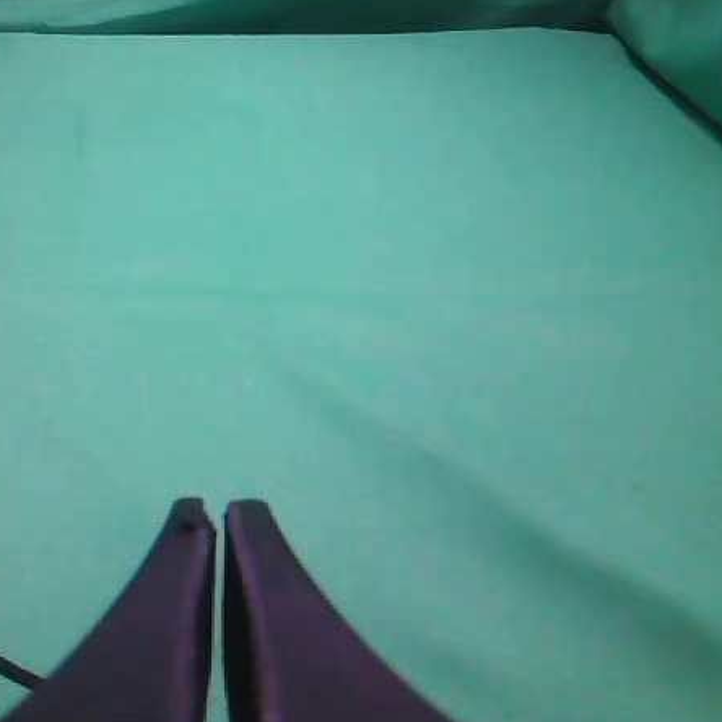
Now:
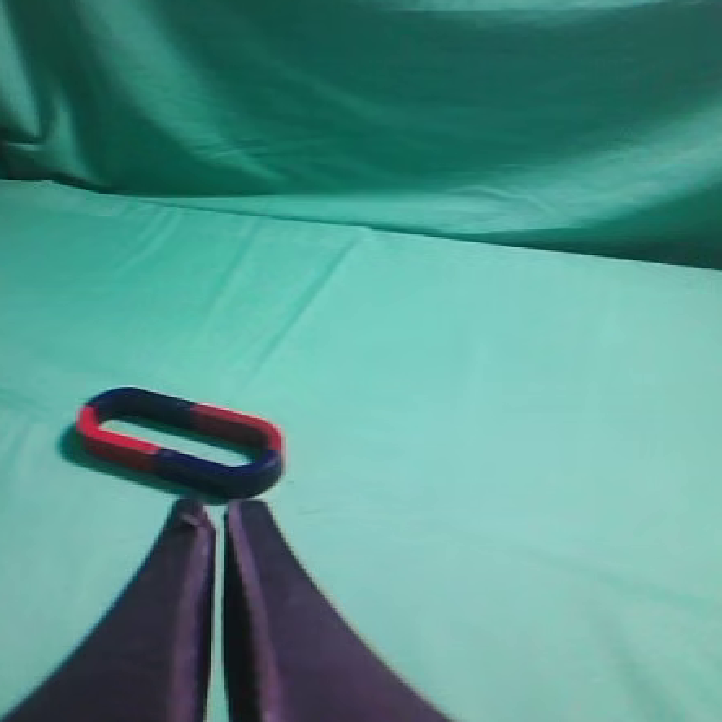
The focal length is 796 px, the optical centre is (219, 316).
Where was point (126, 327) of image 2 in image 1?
out of view
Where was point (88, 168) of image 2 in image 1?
out of view
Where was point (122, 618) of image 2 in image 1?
on the gripper
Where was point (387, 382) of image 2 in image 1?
[2, 164]
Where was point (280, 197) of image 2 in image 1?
out of view
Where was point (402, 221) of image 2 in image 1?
[10, 21]
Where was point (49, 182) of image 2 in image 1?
out of view
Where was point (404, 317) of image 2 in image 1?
[17, 104]
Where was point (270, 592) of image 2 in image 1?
on the gripper
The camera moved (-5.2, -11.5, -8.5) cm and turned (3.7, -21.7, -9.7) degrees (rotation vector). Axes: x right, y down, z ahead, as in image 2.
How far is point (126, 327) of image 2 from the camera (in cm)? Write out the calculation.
Match in image 1: out of view, so can't triangulate
Depth by eye ≈ 70.1 cm
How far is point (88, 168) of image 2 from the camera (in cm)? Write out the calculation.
Match in image 1: out of view, so can't triangulate
Depth by eye ≈ 96.4 cm
